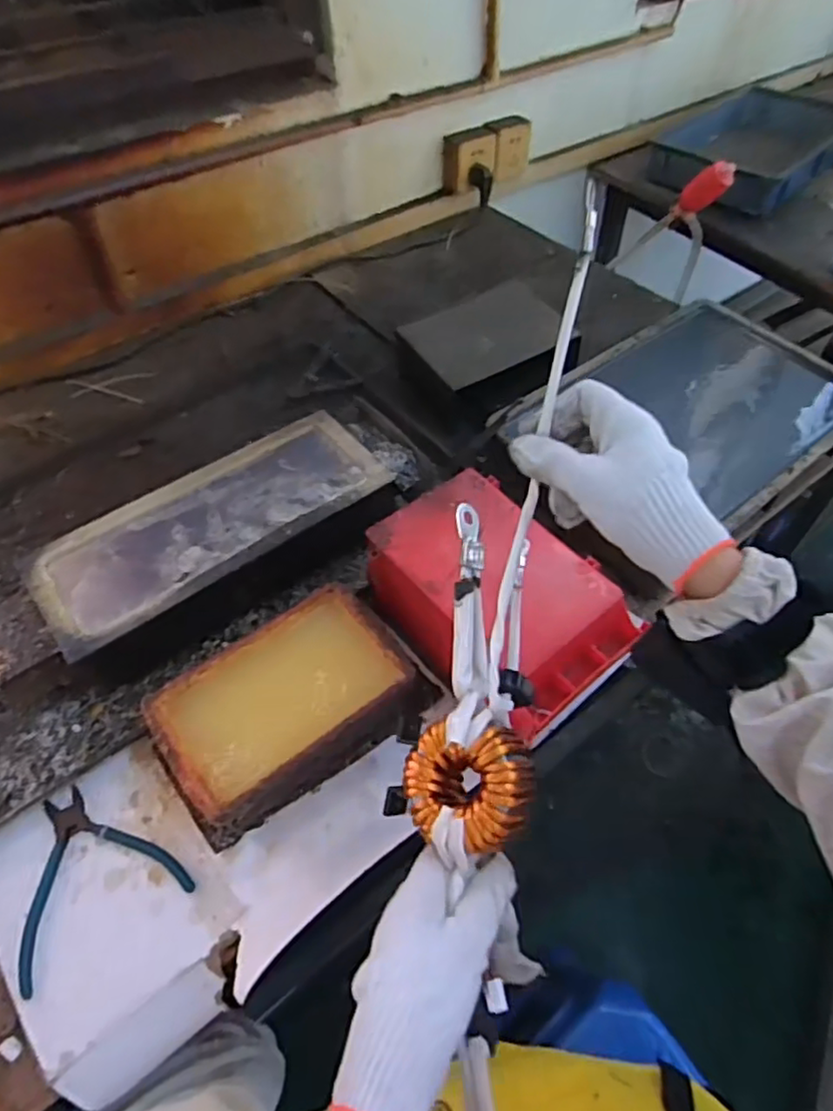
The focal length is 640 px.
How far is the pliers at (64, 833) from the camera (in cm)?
52.7
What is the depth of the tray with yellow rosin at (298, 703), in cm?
58.7
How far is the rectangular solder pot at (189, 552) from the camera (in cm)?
68.3
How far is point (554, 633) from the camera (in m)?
0.552
